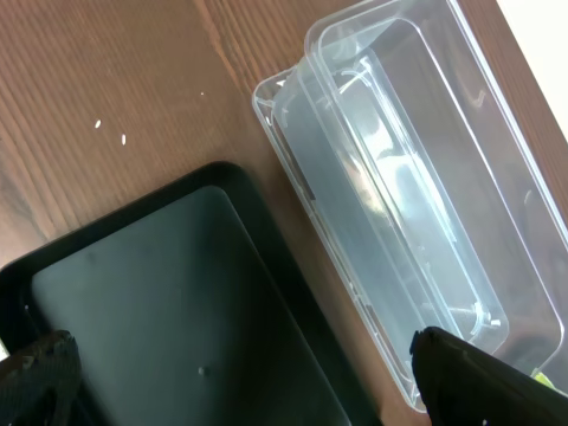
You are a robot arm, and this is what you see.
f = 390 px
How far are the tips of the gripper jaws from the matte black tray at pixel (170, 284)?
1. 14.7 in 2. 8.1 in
2
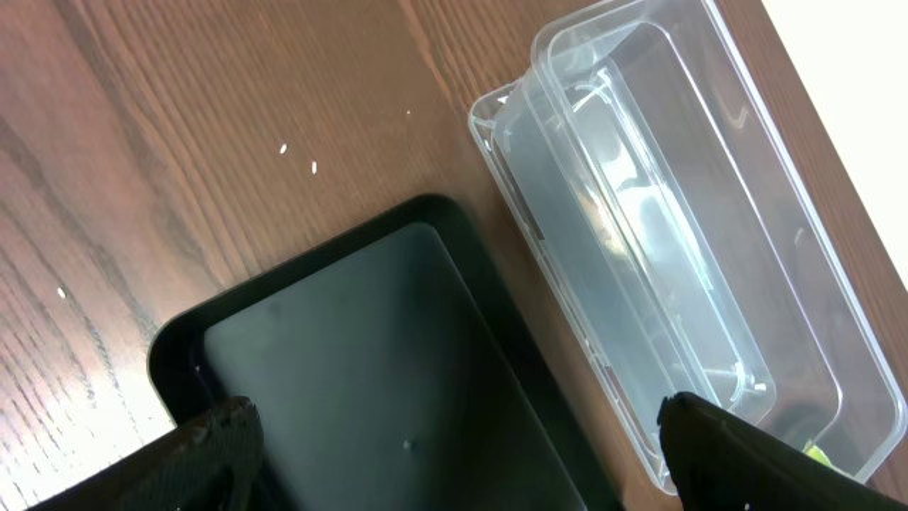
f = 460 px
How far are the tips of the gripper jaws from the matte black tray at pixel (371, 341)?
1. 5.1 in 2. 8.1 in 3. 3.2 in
2
